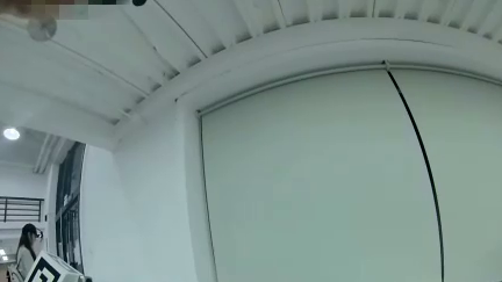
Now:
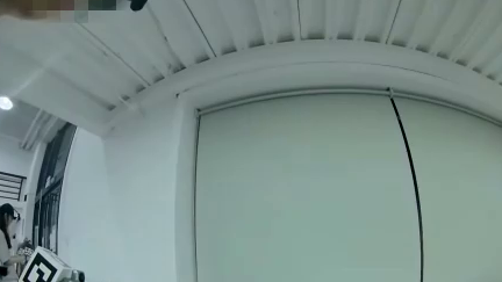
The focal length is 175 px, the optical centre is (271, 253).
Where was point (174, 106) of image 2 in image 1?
[175, 111]
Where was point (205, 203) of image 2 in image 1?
[216, 200]
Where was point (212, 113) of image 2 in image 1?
[212, 112]
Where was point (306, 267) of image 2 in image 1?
[320, 251]
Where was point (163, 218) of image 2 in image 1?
[178, 218]
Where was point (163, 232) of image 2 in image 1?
[179, 232]
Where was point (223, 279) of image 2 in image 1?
[241, 270]
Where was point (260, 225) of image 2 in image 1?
[272, 215]
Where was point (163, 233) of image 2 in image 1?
[179, 233]
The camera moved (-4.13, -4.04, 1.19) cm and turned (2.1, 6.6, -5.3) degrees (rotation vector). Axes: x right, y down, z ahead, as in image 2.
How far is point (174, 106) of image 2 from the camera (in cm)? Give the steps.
Same point in image 1: (175, 111)
Lens distortion: too large to triangulate
Depth ≈ 116.0 cm
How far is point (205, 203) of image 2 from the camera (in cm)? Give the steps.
Same point in image 1: (216, 200)
Lens distortion: small
Without the rotation = (216, 200) rotated by (-2.1, -6.6, 5.3) degrees = (199, 199)
Shift in x = 199 - 205 = -6 px, too small to triangulate
Depth ≈ 133.7 cm
